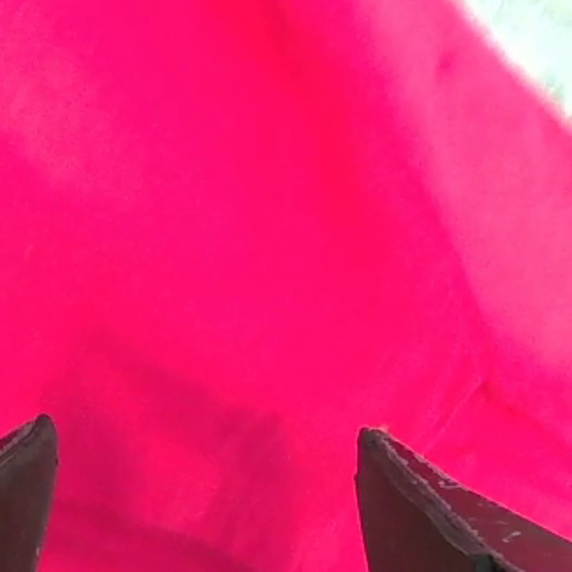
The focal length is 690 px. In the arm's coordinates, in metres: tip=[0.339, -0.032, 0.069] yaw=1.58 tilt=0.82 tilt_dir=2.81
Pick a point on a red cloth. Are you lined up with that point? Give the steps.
Red cloth: pixel (212, 199)
Where the gripper would land if lowered straight down: (150, 398)
Offset right in the picture ~ 0.019 m
Offset up in the picture ~ 0.057 m
Picture right, in the arm's axes = (cos(yaw), sin(yaw)) = (cos(1.58), sin(1.58)) = (-0.009, 1.000)
Picture up, in the arm's axes = (-sin(yaw), cos(yaw)) = (-1.000, -0.009)
Move = offset right * picture right + offset up * picture up = 0.019 * (-0.009, 1.000) + 0.057 * (-1.000, -0.009) = (-0.057, 0.018) m
Target = tip + move = (0.339, -0.032) + (-0.057, 0.018) = (0.282, -0.014) m
Length of the move = sqrt((-0.057)**2 + 0.018**2) = 0.060 m
Lined up (within 0.02 m)? 0.060 >= 0.02, so no
